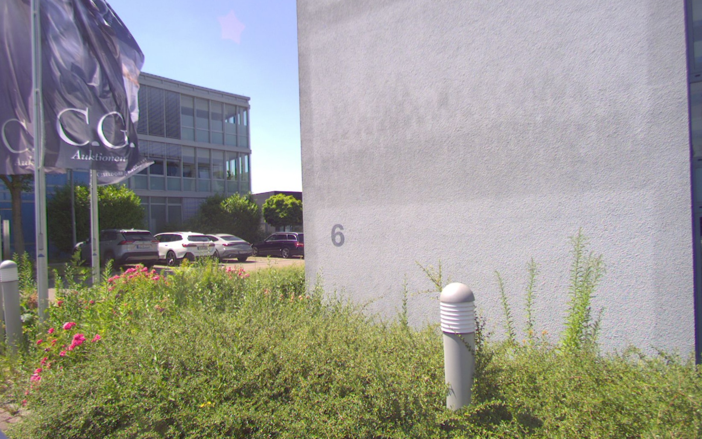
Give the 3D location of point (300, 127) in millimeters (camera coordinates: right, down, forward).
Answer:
(-965, -1686, 8057)

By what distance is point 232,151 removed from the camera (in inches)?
1288

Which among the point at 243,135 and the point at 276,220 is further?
the point at 276,220

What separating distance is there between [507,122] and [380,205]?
7.52 feet

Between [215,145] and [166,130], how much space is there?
13.0 feet

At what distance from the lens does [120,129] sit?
5540 millimetres

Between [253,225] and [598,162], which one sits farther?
[253,225]

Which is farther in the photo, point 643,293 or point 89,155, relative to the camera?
point 89,155

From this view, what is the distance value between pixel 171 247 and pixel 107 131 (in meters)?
14.0

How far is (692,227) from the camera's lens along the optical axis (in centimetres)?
500

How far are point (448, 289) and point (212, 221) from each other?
23.7m

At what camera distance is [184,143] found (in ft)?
97.3

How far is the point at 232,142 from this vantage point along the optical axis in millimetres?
33017

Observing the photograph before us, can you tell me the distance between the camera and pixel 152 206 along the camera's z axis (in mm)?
27926

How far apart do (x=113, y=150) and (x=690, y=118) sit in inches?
278

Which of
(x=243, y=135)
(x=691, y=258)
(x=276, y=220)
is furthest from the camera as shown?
(x=276, y=220)

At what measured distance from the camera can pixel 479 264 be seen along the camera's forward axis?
6.28m

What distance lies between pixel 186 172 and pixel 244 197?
6128 mm

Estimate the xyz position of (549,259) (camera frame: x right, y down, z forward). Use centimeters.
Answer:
(261, 52, 577)

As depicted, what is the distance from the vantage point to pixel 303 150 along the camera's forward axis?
26.4 feet

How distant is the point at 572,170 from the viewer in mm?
5610

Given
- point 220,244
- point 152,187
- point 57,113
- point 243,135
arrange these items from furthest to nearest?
1. point 243,135
2. point 152,187
3. point 220,244
4. point 57,113

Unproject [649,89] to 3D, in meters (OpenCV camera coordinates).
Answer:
(3.48, -1.48, 5.19)
